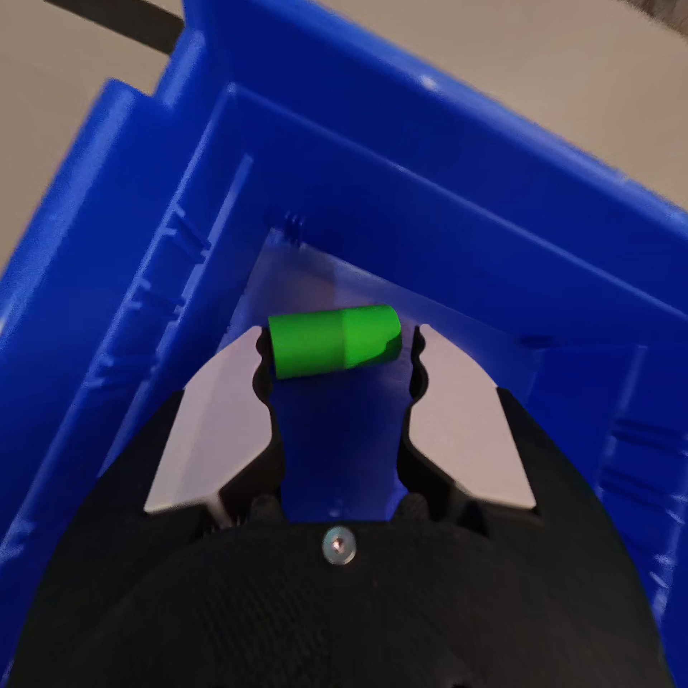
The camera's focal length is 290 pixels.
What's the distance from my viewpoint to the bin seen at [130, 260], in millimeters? It's roughly 76 millimeters from the lens.
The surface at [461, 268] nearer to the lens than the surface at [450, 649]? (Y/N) N
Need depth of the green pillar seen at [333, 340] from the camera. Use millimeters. Estimated at 123 millimeters.
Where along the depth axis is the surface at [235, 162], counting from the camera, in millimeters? Depth: 104 millimeters.
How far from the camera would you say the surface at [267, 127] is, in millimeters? I'd say 94 millimeters.
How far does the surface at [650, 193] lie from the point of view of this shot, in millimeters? Roughly 78 millimeters.
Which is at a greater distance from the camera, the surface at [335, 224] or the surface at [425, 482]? the surface at [335, 224]
